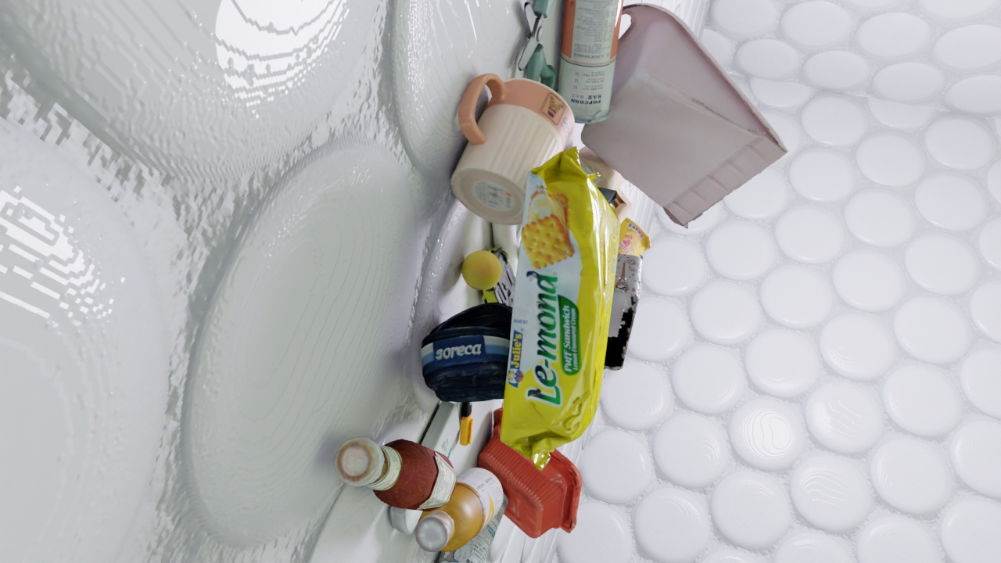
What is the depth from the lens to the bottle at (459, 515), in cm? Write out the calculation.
Edges: (496, 475), (423, 550)
True size across the view ≈ 12.0 cm
Size in the image = √((496 - 423)² + (550 - 475)²) = 105 px
Focal length ≈ 720 px
Depth = focal length × true size / size in the image = 720 × 12.0 / 105 = 82.3 cm
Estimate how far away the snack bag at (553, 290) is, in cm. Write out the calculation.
Edges: (577, 149), (542, 469)
True size across the view ≈ 27.5 cm
Size in the image = √((577 - 542)² + (469 - 149)²) = 322 px
Depth = focal length × true size / size in the image = 720 × 27.5 / 322 = 61.5 cm
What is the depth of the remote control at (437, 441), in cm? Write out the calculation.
Edges: (458, 404), (395, 529)
True size across the view ≈ 14.6 cm
Size in the image = √((458 - 395)² + (529 - 404)²) = 140 px
Depth = focal length × true size / size in the image = 720 × 14.6 / 140 = 75.1 cm
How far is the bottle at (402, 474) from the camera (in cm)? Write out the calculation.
Edges: (336, 453), (453, 489)
True size across the view ≈ 10.2 cm
Size in the image = √((453 - 336)² + (489 - 453)²) = 122 px
Depth = focal length × true size / size in the image = 720 × 10.2 / 122 = 60.2 cm
